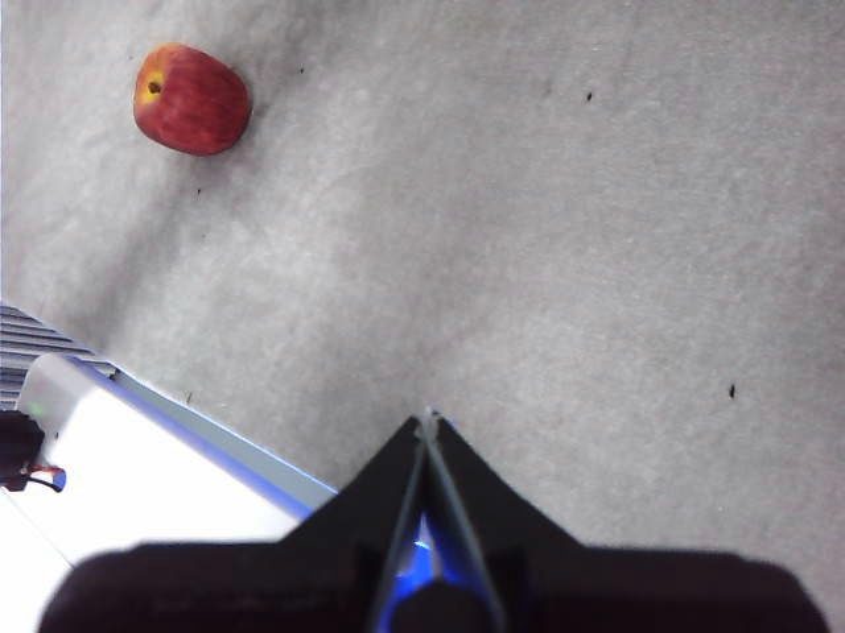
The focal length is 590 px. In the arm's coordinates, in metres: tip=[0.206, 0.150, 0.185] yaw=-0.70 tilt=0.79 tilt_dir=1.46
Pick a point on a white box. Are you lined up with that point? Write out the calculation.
White box: pixel (145, 462)
Going straight down, the gripper lands at: (611, 455)
Error right in the image ≈ -0.342 m
Error up in the image ≈ -0.004 m
Image right, in the arm's axes = (cos(yaw), sin(yaw)) = (cos(-0.70), sin(-0.70)) = (0.765, -0.644)
Image up, in the arm's axes = (-sin(yaw), cos(yaw)) = (0.644, 0.765)
Move = error right × image right + error up × image up = -0.342 × (0.765, -0.644) + (-0.004) × (0.644, 0.765) = (-0.264, 0.217) m
Target = tip + move = (0.206, 0.150) + (-0.264, 0.217) = (-0.058, 0.367) m
Distance to move = √((-0.264)² + 0.217²) = 0.342 m
Lined up (within 0.02 m)? 0.342 ≥ 0.02, so no
